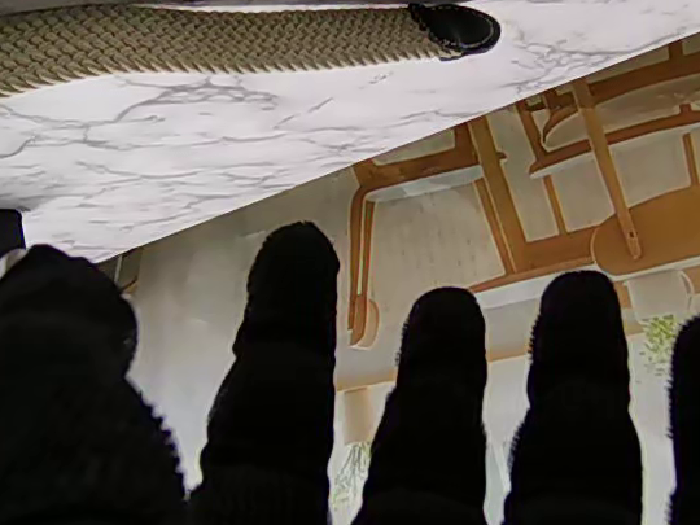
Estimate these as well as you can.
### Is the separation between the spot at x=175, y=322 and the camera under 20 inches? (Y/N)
N

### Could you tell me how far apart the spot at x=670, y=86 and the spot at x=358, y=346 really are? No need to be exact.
14 inches

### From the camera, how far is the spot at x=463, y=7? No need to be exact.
11 inches

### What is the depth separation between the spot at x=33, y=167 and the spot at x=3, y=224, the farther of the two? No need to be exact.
3 inches

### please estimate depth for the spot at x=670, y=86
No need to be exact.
22 inches

